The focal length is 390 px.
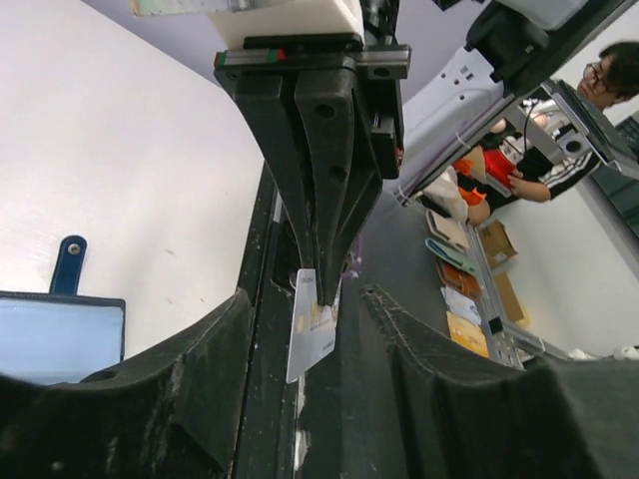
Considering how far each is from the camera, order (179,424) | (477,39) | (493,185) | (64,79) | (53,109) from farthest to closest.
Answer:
1. (493,185)
2. (64,79)
3. (53,109)
4. (477,39)
5. (179,424)

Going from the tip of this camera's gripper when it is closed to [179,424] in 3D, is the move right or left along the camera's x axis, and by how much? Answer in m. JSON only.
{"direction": "left", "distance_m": 0.021}

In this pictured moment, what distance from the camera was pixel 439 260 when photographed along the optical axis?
821 millimetres

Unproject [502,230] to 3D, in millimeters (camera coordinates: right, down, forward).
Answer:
(1299, -103, 2799)

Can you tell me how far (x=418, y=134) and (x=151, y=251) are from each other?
1.090 feet

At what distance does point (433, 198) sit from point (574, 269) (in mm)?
1872

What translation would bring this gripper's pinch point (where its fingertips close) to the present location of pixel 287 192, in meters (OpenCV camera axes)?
(-0.010, -0.044, 0.039)

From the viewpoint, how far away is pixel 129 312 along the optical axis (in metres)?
0.38

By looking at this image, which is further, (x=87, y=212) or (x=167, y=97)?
(x=167, y=97)

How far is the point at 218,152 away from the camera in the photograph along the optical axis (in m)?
0.60

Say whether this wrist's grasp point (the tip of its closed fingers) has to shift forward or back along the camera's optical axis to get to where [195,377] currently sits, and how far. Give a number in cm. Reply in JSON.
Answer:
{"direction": "back", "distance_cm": 6.6}

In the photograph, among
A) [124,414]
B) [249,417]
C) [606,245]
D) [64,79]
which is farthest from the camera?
[606,245]

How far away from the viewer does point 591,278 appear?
221.5cm

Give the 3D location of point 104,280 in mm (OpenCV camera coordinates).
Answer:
(-214, 36, 382)

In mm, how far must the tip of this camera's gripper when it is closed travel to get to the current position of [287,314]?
358

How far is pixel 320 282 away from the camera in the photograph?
20.6cm

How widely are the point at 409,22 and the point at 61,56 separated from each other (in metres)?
0.52

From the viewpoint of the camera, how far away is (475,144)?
0.78m

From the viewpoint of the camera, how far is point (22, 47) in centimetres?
48.6

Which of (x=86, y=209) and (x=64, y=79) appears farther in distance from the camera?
(x=64, y=79)

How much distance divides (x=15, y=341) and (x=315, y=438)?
0.962 feet

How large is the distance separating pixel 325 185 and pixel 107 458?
0.14 metres

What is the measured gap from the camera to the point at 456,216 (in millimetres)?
972

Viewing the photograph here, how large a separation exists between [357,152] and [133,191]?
363mm

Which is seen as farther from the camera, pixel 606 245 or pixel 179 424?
pixel 606 245

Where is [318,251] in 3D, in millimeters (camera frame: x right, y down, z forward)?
(-2, 4, 199)

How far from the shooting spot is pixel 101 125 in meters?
0.49
